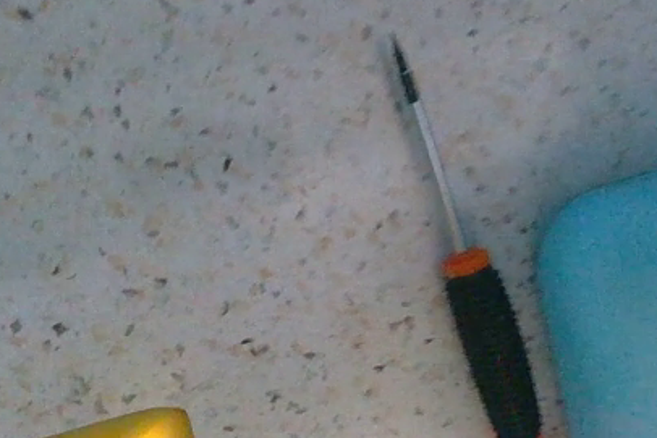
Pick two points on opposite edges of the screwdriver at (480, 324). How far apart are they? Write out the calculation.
Physical span ≈ 1.3 cm
Edge pixels: (459, 331), (513, 314)
Span in the image = √((513 - 459)² + (331 - 314)²) = 57 px
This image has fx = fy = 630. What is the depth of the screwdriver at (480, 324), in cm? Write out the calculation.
Depth = focal length × physical span / span in the image = 630 × 1.3 / 57 = 14.4 cm
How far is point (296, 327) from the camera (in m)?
0.137
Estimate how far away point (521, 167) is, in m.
0.151
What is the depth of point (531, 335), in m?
0.155
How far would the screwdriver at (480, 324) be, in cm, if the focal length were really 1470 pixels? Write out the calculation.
Depth = focal length × physical span / span in the image = 1470 × 1.3 / 57 = 33.5 cm
